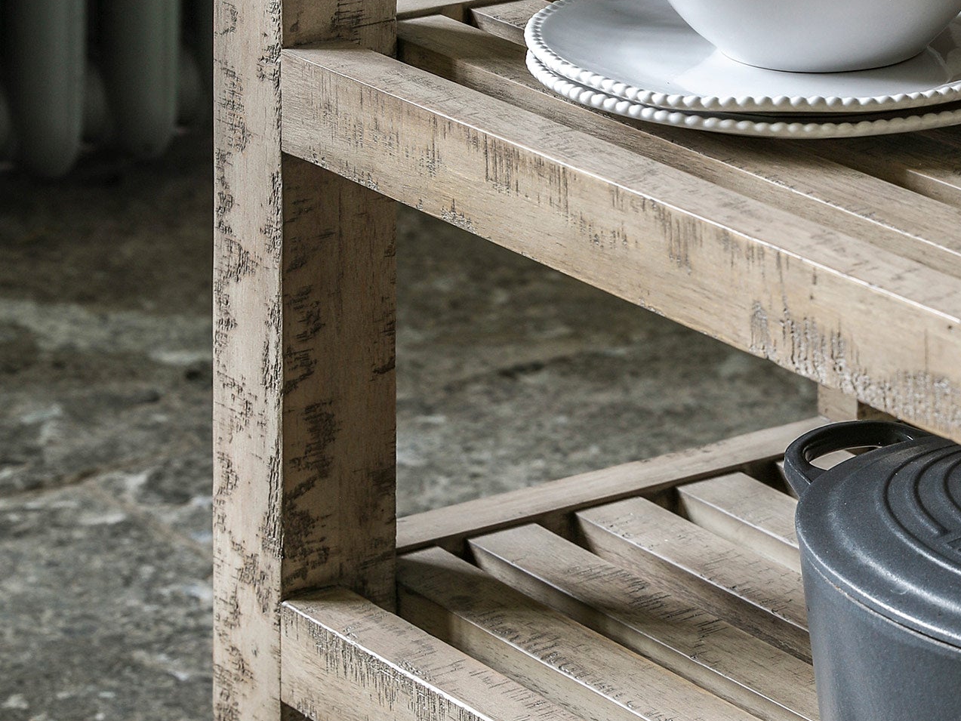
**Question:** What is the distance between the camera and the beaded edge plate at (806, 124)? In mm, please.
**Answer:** Approximately 1372 mm.

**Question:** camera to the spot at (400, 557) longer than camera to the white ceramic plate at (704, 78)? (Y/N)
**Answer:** Y.

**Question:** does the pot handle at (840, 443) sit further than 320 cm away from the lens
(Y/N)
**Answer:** N.

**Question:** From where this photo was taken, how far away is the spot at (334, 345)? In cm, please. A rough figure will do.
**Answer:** Approximately 161 cm.

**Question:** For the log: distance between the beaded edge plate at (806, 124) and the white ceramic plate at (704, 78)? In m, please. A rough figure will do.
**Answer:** Approximately 0.07 m.

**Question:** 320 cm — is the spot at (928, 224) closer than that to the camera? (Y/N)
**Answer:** Y.

